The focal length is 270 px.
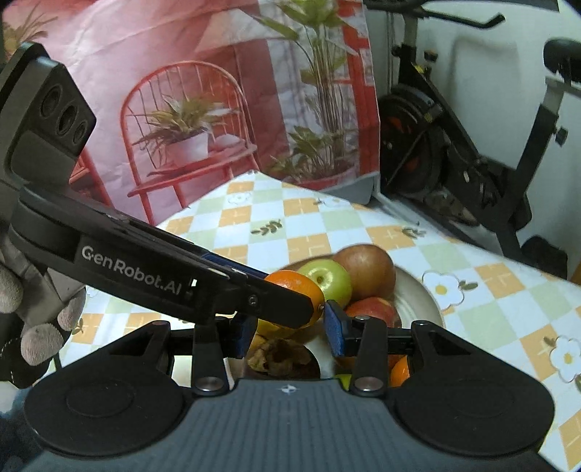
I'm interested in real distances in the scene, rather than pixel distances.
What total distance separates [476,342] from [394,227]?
19.6 cm

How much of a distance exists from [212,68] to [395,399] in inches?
34.02

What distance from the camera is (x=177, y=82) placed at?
65.2cm

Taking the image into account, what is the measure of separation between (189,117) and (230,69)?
195 millimetres

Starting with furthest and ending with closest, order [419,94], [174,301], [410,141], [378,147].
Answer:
1. [378,147]
2. [410,141]
3. [419,94]
4. [174,301]

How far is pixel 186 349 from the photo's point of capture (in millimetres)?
87

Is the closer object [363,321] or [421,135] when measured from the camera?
[363,321]

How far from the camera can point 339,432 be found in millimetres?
41

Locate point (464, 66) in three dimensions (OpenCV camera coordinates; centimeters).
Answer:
(72.4, -71.6, 76.6)

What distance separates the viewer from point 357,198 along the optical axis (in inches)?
45.79

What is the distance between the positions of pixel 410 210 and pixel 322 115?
536 mm

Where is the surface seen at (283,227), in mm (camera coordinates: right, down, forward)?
(-8, -18, 393)

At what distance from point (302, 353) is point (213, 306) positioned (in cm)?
10.8

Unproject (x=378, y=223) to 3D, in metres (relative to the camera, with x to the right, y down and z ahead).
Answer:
(0.125, -0.024, 0.367)

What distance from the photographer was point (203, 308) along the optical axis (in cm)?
8.9

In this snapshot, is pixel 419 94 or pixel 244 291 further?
pixel 419 94

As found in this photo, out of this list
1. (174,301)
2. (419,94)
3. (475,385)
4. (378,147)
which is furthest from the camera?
(378,147)

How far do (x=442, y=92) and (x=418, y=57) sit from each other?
0.993 feet

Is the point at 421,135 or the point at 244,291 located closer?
the point at 244,291

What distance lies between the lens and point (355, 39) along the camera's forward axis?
2.426 ft

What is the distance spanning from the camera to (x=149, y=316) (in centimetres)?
29.9

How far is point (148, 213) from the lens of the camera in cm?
83.9

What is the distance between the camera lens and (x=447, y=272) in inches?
10.69
